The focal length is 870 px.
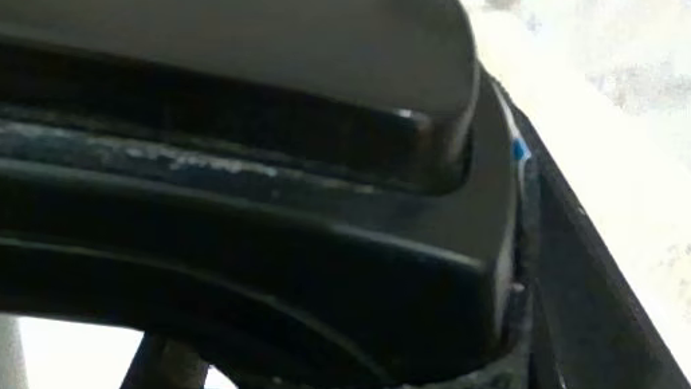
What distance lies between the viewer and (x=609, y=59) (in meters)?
0.40

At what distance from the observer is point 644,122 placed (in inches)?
15.41

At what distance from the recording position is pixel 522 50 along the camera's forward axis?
43.1 cm

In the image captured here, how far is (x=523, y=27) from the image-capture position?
0.43 meters

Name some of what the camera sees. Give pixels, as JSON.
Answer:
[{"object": "kettle", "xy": [93, 30]}]

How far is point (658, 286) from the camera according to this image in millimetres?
387
